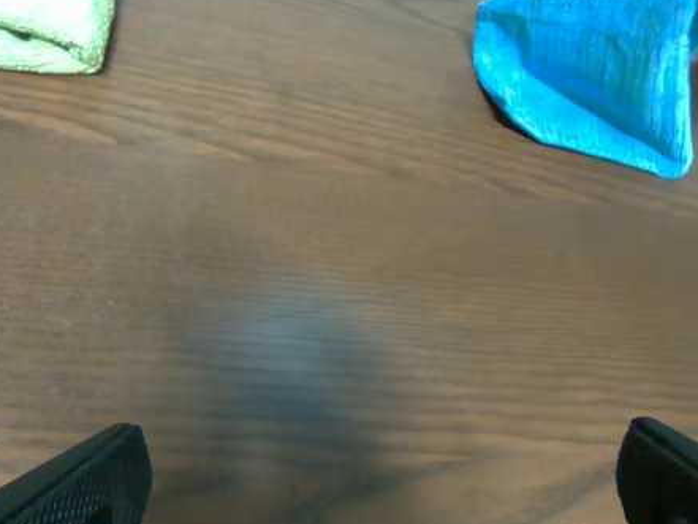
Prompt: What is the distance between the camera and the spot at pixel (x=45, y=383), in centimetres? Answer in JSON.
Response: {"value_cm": 20.7}

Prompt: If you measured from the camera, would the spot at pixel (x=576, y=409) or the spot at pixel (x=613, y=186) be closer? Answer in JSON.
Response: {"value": "spot at pixel (x=576, y=409)"}

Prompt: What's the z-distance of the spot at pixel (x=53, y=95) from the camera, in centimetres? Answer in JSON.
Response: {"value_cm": 29.9}

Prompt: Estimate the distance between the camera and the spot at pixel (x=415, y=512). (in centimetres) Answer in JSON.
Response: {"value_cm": 21.4}

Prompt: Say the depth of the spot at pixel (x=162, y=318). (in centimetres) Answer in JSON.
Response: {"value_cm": 23.5}

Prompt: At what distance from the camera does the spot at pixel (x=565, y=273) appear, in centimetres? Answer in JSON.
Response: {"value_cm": 32.6}

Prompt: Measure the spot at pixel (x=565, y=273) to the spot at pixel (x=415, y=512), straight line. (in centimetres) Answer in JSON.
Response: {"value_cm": 18.7}

